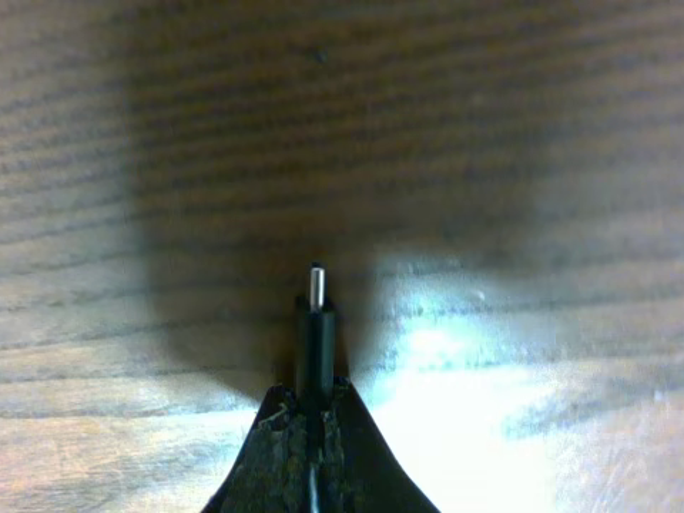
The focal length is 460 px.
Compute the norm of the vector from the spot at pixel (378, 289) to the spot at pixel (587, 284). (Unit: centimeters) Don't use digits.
four centimetres
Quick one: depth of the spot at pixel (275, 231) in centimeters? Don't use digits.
eight centimetres
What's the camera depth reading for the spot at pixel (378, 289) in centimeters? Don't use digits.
nine centimetres
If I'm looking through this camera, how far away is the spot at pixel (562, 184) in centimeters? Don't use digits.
eight centimetres
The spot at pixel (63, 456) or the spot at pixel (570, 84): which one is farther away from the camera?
the spot at pixel (63, 456)
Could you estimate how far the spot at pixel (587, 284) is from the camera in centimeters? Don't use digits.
nine centimetres
